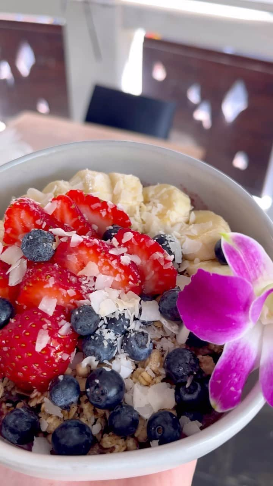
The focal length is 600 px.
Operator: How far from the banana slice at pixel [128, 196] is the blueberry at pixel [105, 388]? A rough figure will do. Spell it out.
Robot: ten centimetres
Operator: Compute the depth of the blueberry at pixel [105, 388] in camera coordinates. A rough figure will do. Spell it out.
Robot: twenty-one centimetres
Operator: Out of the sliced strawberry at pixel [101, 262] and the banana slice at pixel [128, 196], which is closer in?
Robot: the sliced strawberry
